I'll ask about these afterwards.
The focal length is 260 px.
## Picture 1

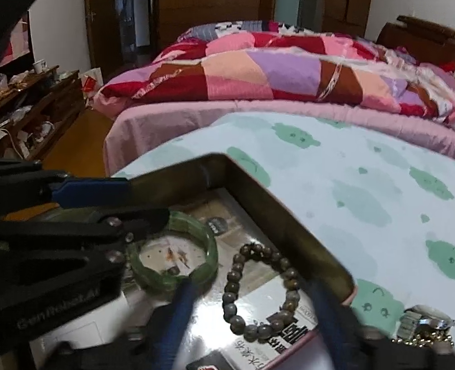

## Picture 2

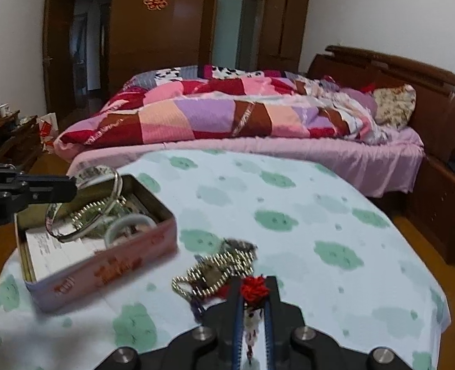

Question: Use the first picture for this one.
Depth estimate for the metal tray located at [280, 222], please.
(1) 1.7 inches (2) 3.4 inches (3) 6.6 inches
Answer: 3

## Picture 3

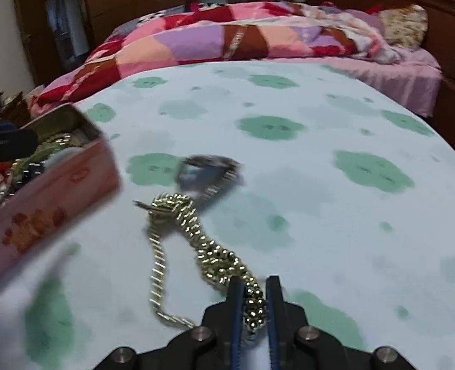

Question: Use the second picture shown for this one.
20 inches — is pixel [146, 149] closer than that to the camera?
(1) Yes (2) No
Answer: 2

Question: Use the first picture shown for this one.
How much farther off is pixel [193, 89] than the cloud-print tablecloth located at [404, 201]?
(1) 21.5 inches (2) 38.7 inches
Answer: 1

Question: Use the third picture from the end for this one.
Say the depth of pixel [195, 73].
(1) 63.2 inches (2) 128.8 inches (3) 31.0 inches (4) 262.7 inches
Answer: 3

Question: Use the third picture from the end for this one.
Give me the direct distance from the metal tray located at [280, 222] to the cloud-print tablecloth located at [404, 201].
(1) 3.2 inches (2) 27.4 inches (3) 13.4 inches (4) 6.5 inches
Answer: 4

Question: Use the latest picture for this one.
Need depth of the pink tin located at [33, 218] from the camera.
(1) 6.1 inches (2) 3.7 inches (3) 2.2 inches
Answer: 1

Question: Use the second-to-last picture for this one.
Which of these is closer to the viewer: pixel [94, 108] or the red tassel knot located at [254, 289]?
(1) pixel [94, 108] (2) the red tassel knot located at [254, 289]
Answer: 2

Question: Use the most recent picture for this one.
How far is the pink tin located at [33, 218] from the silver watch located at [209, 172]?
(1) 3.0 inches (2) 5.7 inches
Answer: 2

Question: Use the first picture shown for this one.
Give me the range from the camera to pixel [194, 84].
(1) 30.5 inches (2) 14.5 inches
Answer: 1

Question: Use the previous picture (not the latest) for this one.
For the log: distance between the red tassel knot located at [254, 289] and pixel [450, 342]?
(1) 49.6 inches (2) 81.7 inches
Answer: 1

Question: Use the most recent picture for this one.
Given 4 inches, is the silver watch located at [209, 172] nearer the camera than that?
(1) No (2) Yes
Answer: 1

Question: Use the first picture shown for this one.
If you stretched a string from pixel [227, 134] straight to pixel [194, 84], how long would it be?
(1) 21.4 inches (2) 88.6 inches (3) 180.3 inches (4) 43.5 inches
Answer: 1

